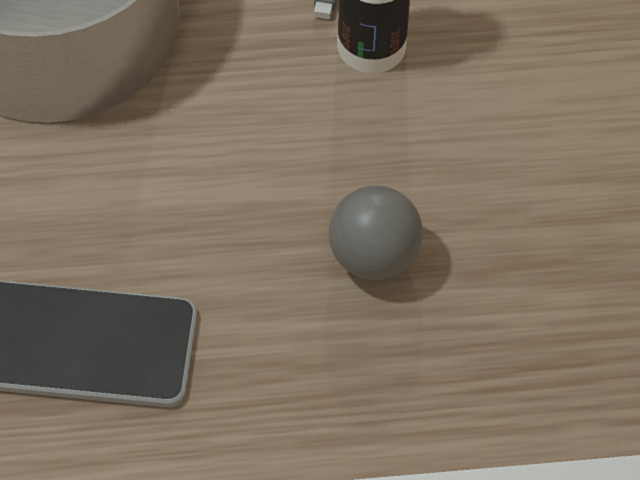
**Question:** Tell me the distance from the viewpoint to the plug at pixel (323, 8). Use feet. Format: JSON
**Answer:** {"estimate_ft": 4.7}

**Question:** If I'm looking through this camera, how far away is the ball at pixel (375, 232), in feet? Format: JSON
**Answer:** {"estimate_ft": 4.2}

**Question:** If I'm looking through this camera, how far away is the surface at (297, 303), in feet? Format: JSON
**Answer:** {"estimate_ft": 4.3}

**Question:** I need to know: is the surface at (407, 202) over 2 feet from the camera? Format: JSON
**Answer:** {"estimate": true}

